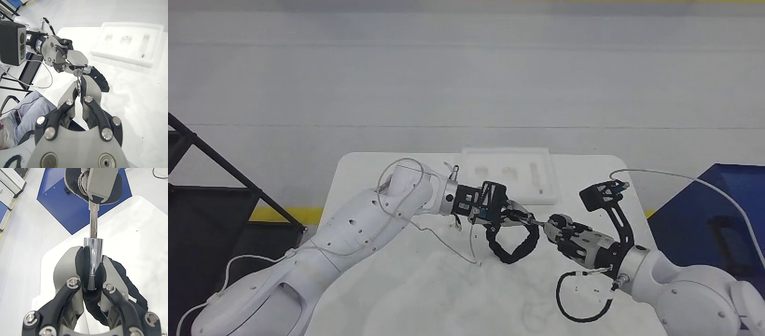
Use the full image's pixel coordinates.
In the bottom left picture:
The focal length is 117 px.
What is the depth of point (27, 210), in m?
3.477
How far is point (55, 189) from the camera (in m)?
0.516
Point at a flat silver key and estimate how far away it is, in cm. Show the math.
Location: (94, 223)
Edge pixels: (94, 203), (94, 238)
Span in the image = 238 − 203 = 35 px
Actual span ≈ 3.2 cm
Depth = focal length × actual span ÷ span in the image = 117 × 3.2 ÷ 35 = 10.7 cm
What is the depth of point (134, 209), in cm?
49.1
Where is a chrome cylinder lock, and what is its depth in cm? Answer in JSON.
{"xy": [93, 248], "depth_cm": 11.2}
